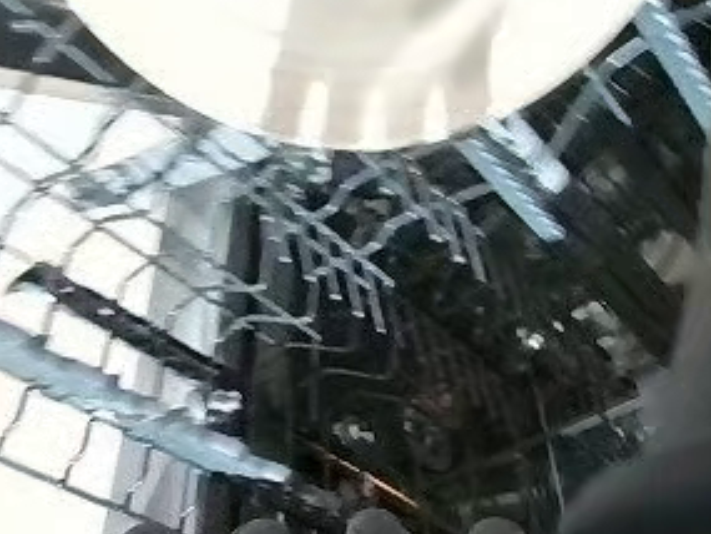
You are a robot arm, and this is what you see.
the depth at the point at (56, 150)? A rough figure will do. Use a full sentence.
The z-distance from the camera to the point at (56, 150) is 389 mm.
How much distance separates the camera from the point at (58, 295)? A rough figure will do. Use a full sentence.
The camera is separated from the point at (58, 295) by 431 mm.
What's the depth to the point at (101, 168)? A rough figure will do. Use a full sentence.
The point at (101, 168) lies at roughly 411 mm from the camera.
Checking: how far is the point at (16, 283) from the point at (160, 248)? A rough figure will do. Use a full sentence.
The segment joining the point at (16, 283) and the point at (160, 248) has a length of 85 mm.
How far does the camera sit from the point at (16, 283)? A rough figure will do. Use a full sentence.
The camera is separated from the point at (16, 283) by 415 mm.
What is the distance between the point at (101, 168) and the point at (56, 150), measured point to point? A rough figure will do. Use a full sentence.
The distance separating the point at (101, 168) and the point at (56, 150) is roughly 27 mm.
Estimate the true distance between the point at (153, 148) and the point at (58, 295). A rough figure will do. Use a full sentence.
Measured point to point, the point at (153, 148) and the point at (58, 295) are 106 mm apart.
